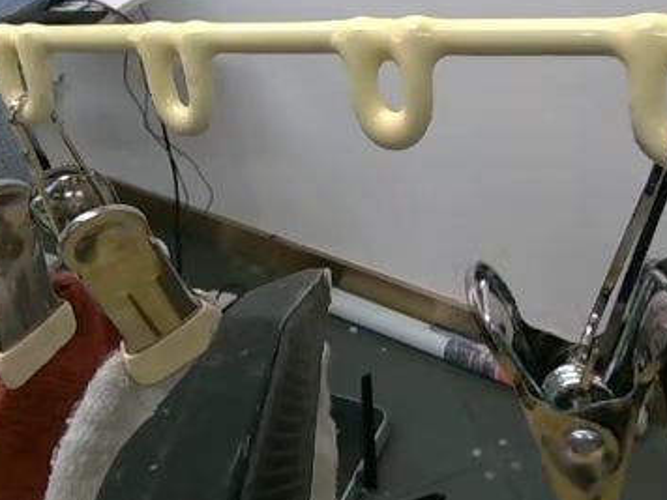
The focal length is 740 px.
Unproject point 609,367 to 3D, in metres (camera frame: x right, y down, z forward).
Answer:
(0.036, 0.015, 0.093)

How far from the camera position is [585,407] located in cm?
9.3

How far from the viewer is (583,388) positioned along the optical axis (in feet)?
0.307

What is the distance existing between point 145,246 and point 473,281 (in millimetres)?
64

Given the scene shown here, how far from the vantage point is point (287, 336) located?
8.2 cm

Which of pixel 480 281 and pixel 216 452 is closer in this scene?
pixel 216 452

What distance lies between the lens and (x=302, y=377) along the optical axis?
0.085m

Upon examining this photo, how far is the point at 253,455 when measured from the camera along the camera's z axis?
0.067m

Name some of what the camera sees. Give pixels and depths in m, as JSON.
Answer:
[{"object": "empty clip", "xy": [583, 384], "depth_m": 0.093}]

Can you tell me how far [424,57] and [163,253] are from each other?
0.064 m

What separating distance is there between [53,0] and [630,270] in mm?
1138

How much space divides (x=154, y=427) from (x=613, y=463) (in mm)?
59

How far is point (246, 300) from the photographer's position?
0.304ft

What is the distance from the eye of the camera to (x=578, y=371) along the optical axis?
9.4 centimetres

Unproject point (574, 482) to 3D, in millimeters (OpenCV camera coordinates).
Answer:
(32, 31, 97)

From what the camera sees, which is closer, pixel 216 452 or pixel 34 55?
pixel 216 452

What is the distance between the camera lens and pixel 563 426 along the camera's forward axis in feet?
0.308
